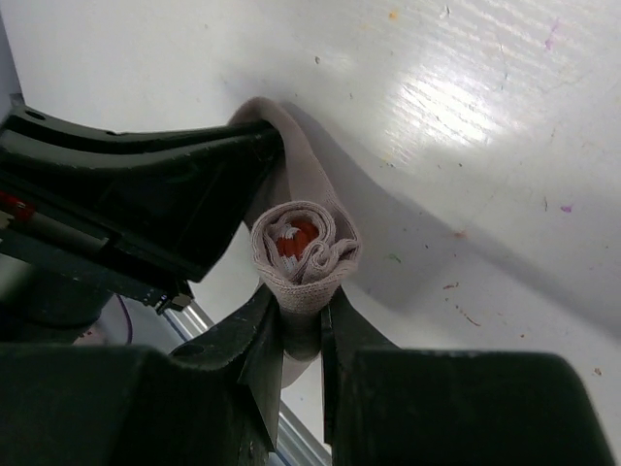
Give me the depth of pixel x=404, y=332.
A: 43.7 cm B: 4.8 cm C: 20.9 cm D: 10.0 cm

C

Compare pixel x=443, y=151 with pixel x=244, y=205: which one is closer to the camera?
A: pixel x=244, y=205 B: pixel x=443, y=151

B

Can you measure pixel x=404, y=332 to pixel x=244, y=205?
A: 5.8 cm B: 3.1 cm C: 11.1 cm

C

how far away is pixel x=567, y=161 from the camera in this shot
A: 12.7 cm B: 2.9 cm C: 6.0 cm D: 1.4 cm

A

